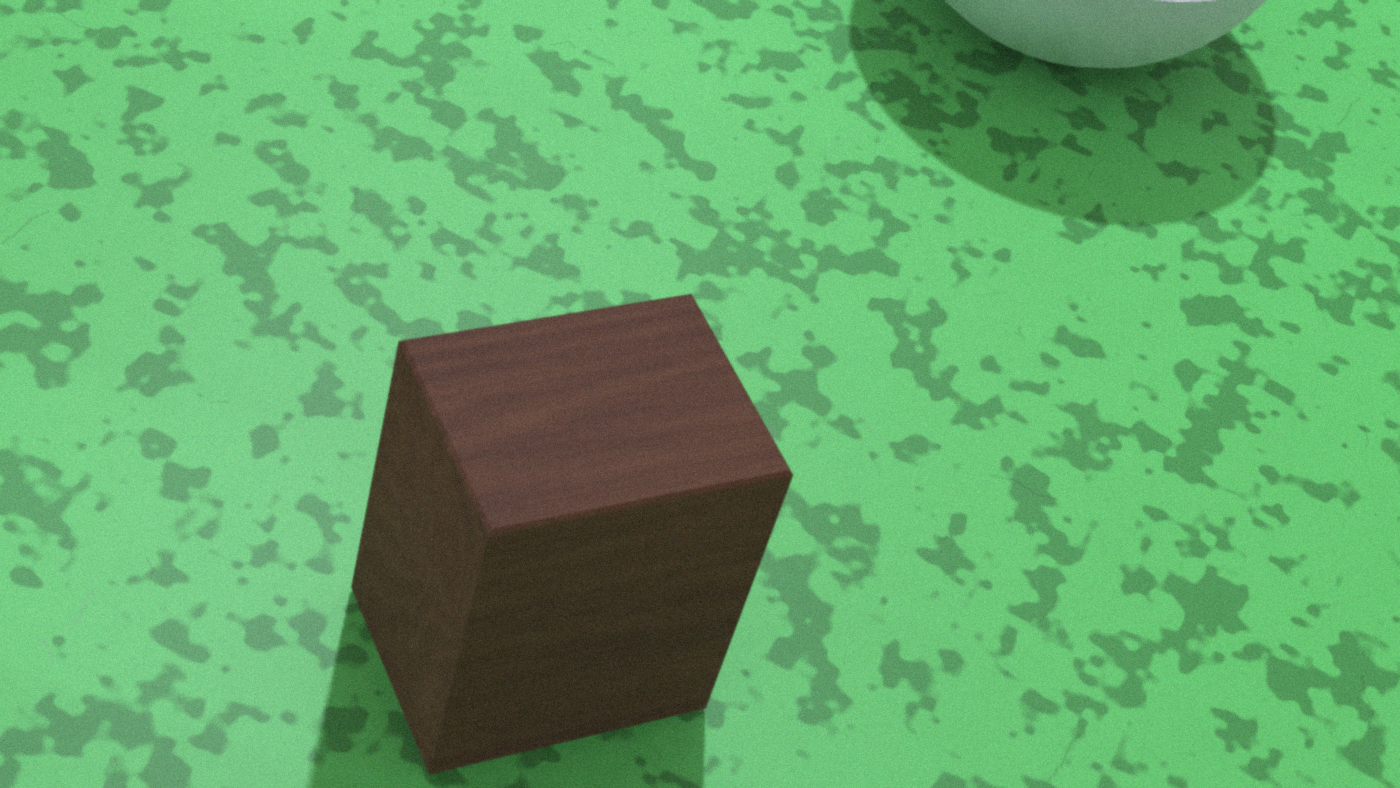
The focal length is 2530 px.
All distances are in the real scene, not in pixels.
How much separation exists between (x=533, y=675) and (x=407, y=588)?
2.2 centimetres

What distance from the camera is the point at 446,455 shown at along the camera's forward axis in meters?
0.331

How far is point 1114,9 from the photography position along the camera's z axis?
0.470 m

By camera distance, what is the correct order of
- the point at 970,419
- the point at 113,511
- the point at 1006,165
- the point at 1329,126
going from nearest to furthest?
the point at 113,511 → the point at 970,419 → the point at 1006,165 → the point at 1329,126

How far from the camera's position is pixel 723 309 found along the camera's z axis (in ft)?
1.438

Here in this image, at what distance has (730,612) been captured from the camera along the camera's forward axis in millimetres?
361

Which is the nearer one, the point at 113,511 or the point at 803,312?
the point at 113,511

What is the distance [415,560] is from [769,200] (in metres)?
0.135

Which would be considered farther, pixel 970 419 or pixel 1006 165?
pixel 1006 165

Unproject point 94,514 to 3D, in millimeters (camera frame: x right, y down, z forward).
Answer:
(-91, 18, 379)

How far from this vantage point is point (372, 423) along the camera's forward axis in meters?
0.403

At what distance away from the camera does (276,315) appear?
414 mm

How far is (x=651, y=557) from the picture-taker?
1.119 ft

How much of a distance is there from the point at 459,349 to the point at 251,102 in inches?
4.90

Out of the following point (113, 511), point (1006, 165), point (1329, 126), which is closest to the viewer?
point (113, 511)

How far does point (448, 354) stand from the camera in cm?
34.1

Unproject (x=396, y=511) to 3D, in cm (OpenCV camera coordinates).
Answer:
(-4.2, 1.6, 35.4)

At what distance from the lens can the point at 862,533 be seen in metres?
0.410

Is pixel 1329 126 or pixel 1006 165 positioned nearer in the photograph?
pixel 1006 165

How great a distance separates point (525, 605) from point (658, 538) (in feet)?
0.065

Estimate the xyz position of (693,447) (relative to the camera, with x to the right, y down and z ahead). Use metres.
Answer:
(-0.001, 0.007, 0.339)

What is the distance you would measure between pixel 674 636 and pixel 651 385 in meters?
0.038

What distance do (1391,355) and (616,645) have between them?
0.186 meters
